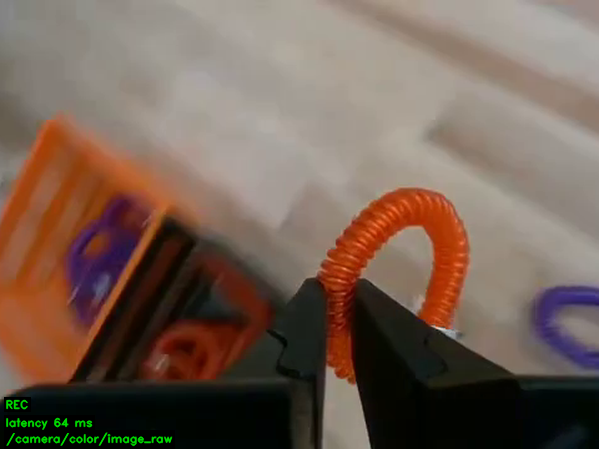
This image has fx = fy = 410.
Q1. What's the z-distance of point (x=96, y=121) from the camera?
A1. approx. 0.317m

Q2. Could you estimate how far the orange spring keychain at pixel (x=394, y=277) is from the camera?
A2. approx. 0.225m

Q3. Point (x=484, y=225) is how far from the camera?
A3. approx. 0.208m

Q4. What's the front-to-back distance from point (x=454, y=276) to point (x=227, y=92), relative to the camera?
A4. approx. 0.161m

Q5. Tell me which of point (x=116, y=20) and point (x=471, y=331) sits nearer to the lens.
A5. point (x=471, y=331)

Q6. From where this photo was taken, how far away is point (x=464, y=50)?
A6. approx. 0.215m

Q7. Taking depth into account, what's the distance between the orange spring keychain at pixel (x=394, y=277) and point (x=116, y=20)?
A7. approx. 0.284m

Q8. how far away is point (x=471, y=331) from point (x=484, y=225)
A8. approx. 0.055m

